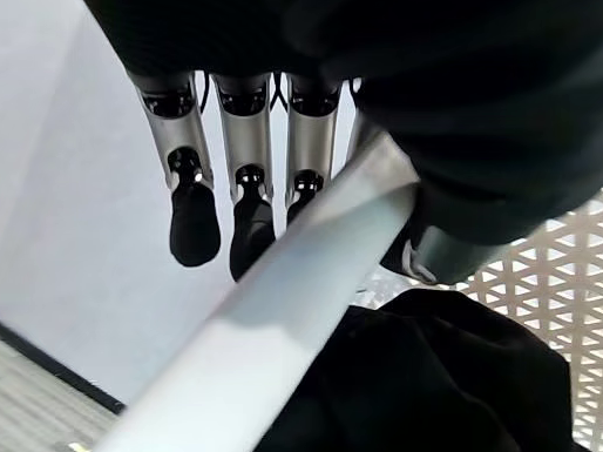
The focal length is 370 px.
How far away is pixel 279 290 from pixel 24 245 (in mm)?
1310

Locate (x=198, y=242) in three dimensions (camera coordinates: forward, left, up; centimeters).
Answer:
(13.6, 3.9, -0.6)

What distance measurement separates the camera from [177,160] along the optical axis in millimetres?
135

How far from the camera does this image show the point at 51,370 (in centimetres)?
104.6

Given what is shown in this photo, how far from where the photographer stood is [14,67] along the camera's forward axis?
103.4cm

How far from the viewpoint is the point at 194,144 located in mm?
134

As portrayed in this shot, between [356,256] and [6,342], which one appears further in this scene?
[6,342]

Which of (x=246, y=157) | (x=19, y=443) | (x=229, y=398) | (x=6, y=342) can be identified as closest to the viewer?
(x=229, y=398)

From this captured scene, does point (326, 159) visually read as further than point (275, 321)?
Yes

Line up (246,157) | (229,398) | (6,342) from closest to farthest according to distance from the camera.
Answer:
(229,398) < (246,157) < (6,342)

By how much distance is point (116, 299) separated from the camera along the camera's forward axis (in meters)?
1.030

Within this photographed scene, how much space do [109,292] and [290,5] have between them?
1.147 m

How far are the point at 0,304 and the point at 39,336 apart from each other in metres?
0.165

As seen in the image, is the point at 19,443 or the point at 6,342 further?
the point at 6,342

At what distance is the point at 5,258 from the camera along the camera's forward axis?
1088 millimetres

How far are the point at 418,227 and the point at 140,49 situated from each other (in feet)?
0.276

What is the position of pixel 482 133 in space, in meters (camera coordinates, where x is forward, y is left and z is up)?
(0.066, -0.031, 0.016)

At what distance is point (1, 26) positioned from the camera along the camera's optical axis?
0.966 m

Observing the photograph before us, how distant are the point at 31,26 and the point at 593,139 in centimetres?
137.2

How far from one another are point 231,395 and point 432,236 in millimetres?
71

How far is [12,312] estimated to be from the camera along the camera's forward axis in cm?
106.2

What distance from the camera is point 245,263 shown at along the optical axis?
12.9 cm

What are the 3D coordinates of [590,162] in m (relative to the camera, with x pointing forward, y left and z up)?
(0.069, -0.052, 0.011)
